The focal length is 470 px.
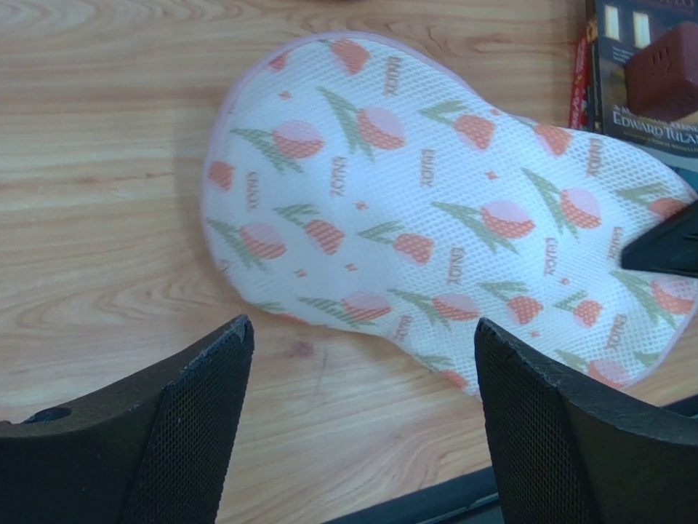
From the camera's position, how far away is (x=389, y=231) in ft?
0.883

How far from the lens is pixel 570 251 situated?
27.5 cm

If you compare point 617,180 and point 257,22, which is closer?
point 617,180

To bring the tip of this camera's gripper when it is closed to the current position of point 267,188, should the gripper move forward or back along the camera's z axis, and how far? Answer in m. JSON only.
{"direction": "forward", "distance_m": 0.123}

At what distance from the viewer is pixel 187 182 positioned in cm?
33.4

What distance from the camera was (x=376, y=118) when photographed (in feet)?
0.852

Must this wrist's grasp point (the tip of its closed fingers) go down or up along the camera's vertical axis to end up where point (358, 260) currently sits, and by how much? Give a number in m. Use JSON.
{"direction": "up", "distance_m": 0.022}

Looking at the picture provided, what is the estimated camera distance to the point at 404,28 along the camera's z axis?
417 mm

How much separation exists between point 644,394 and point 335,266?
0.326m

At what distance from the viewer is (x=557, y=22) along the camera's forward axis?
47.5 cm

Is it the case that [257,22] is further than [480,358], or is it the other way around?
[257,22]

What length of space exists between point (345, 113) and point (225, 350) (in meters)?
0.175

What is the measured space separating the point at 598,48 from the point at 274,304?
1.215ft

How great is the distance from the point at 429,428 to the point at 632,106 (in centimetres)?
33.1

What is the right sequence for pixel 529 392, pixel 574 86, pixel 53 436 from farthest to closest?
pixel 574 86, pixel 529 392, pixel 53 436

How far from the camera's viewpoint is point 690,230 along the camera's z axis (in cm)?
25.9

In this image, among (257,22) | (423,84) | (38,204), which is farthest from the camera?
(257,22)

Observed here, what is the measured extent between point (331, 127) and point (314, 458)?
0.710ft

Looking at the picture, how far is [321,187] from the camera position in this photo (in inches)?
10.42

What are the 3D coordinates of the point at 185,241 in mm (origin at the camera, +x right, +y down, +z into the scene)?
(-112, -14, 325)

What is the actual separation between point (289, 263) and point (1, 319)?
0.573 feet

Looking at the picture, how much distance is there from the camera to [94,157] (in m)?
0.319

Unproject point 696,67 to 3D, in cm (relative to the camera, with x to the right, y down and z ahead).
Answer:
(27.4, -15.4, 36.2)

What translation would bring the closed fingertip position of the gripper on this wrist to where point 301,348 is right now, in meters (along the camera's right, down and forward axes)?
(-0.037, 0.040, 0.184)

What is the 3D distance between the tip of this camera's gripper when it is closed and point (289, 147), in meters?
0.145

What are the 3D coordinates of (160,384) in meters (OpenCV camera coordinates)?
(-0.036, 0.023, 0.090)
